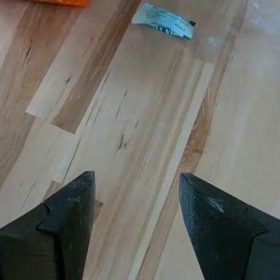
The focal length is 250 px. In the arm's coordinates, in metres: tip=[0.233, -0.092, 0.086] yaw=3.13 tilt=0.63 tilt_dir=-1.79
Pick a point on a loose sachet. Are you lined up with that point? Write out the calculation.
Loose sachet: at (162, 22)
Going straight down, the gripper lands at: (114, 197)
Error right in the image ≈ 0.041 m
Error up in the image ≈ 0.154 m
Image right, in the arm's axes = (cos(yaw), sin(yaw)) = (cos(3.13), sin(3.13)) = (-1.000, 0.012)
Image up, in the arm's axes = (-sin(yaw), cos(yaw)) = (-0.012, -1.000)
Move = error right × image right + error up × image up = 0.041 × (-1.000, 0.012) + 0.154 × (-0.012, -1.000) = (-0.043, -0.154) m
New position = tip + move = (0.233, -0.092) + (-0.043, -0.154) = (0.190, -0.246) m
Length of the move = √((-0.043)² + (-0.154)²) = 0.160 m
Lined up (within 0.02 m)? 0.160 ≥ 0.02, so no
